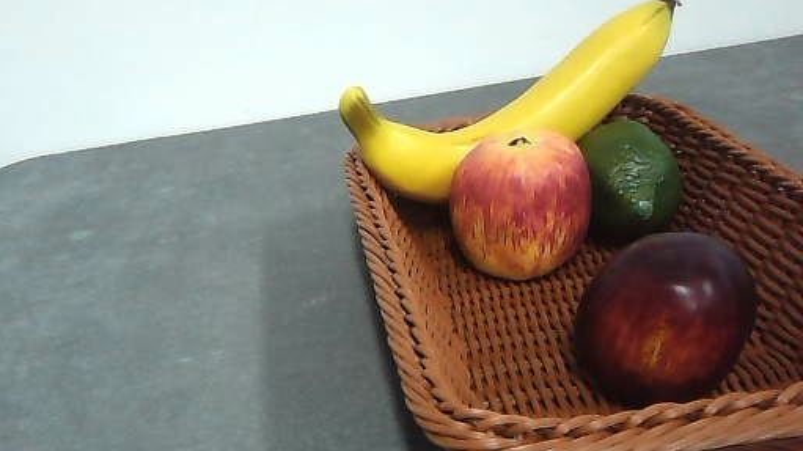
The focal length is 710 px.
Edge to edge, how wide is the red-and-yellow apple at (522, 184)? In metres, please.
0.067 m or so.

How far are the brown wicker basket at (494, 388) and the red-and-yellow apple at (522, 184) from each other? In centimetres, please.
About 10.2 cm, straight-line.

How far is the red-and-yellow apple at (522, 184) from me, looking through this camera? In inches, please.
Maybe 13.4 in.

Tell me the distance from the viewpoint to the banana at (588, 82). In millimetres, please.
The depth is 397 mm.

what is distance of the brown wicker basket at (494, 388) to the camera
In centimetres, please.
Roughly 30.8 cm from the viewpoint.

